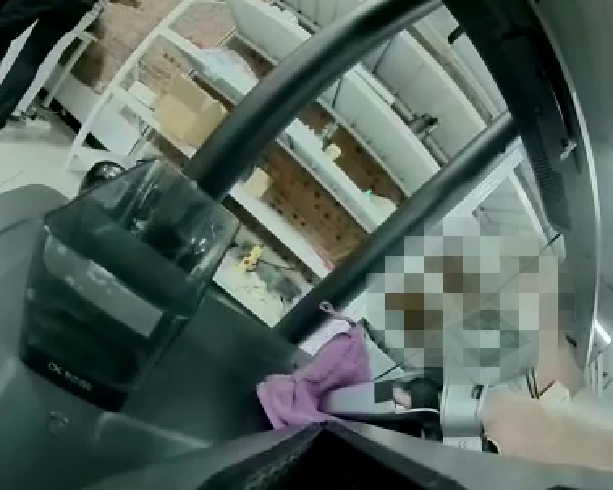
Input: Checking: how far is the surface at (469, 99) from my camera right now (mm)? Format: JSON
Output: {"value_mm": 1805}
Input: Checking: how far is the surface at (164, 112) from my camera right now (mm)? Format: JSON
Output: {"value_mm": 1101}
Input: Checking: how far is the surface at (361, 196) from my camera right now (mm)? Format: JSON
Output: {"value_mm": 1273}
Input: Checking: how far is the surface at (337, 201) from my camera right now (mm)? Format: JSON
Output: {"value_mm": 1936}
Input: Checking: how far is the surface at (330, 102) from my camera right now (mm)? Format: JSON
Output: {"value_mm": 1721}
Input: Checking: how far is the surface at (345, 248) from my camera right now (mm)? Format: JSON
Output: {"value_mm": 2002}
